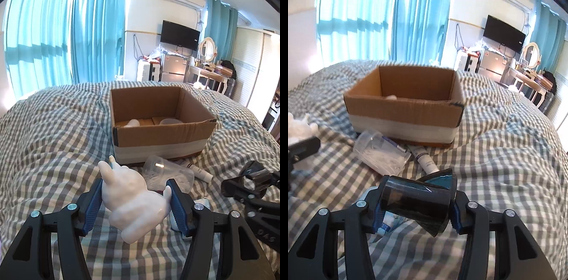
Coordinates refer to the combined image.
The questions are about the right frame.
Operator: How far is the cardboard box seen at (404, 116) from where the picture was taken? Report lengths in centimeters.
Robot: 22.0
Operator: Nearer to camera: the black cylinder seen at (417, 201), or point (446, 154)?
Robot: black cylinder seen at (417, 201)
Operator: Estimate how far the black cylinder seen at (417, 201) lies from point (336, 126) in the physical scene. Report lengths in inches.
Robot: 10.2
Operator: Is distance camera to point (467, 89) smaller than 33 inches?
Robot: yes
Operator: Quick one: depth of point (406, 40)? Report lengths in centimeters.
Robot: 181.4
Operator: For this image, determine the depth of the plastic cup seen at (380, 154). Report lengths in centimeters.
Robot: 21.2
